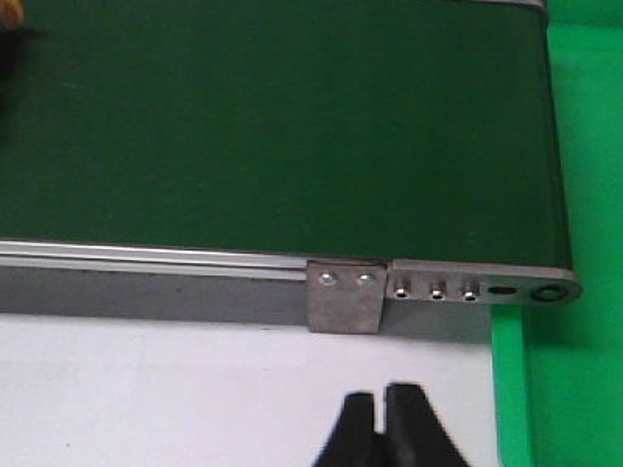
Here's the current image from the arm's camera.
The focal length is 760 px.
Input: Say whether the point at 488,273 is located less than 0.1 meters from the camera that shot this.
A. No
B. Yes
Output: A
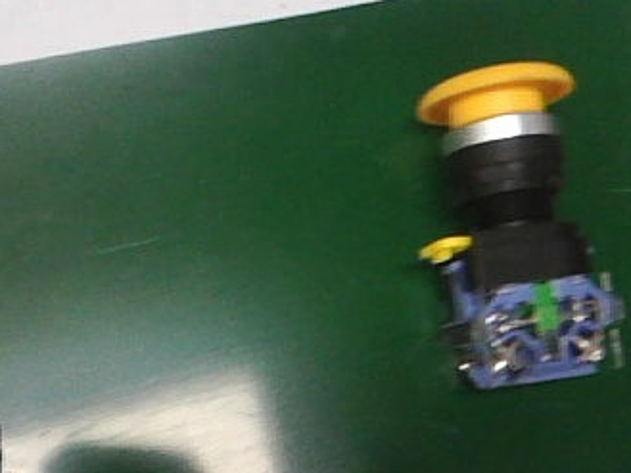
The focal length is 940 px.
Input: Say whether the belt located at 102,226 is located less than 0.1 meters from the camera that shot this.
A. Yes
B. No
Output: B
